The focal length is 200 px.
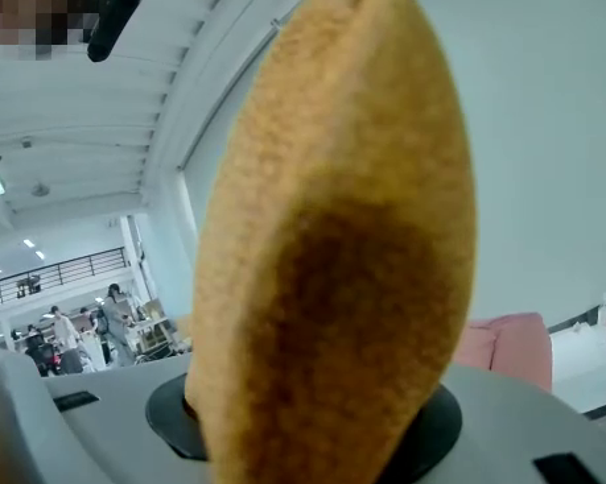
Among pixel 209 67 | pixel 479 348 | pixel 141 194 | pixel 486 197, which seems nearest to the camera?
pixel 479 348

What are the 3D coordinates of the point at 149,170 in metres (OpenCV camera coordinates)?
(-1.722, -0.794, 1.867)

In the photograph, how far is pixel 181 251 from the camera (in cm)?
179.3

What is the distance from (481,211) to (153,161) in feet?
8.626

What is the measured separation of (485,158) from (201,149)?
1990mm

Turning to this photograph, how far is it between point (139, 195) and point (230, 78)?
2.039 metres

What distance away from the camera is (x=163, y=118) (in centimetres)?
134.2

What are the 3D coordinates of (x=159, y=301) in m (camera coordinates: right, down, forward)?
(-2.298, 0.946, 2.745)

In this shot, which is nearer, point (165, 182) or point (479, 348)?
point (479, 348)

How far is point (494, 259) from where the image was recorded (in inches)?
23.06

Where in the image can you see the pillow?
(338, 273)

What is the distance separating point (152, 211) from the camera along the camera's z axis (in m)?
2.194

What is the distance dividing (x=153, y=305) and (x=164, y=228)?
1564mm

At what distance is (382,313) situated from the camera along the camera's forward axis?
0.125ft

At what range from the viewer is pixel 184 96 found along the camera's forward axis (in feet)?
3.876

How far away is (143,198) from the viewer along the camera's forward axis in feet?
7.267

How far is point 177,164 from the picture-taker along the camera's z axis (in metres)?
1.781

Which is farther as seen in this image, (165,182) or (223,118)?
(165,182)
